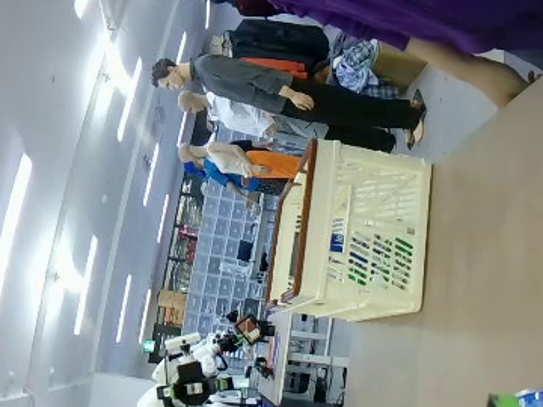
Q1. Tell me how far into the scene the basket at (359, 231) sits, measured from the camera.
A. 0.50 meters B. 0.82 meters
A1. B

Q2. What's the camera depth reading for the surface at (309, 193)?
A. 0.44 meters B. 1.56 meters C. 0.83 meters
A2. C

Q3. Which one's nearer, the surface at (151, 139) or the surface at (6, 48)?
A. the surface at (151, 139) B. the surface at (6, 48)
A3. B

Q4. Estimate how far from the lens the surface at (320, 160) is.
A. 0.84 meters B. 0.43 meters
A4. A

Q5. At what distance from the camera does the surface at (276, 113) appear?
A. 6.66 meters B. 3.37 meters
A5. B

